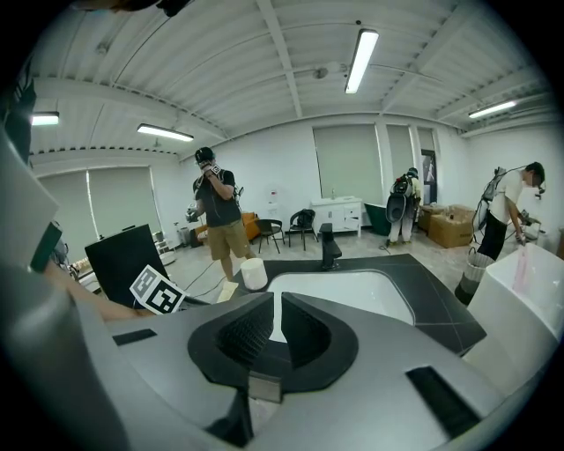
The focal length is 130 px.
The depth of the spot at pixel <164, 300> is 6.7 inches.
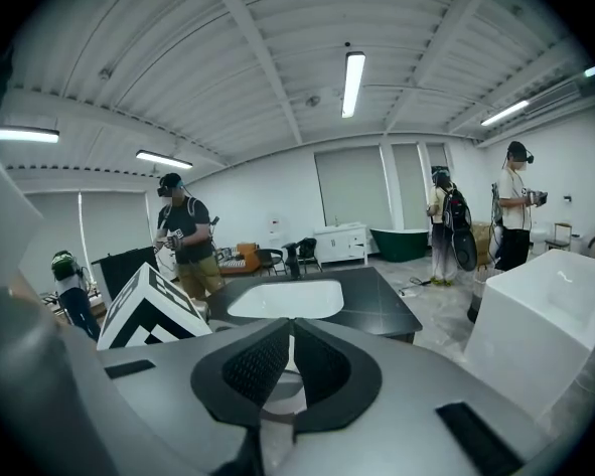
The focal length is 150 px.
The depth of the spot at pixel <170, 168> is 114.7 inches.
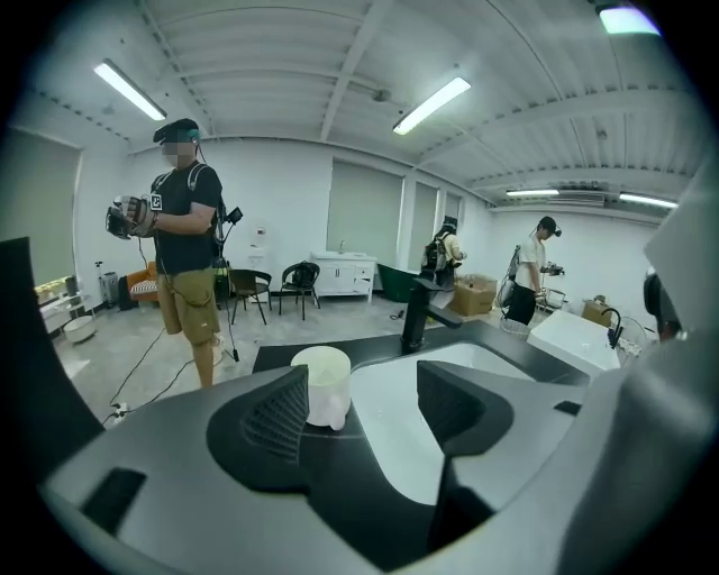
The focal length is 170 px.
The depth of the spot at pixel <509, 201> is 148.3 inches.
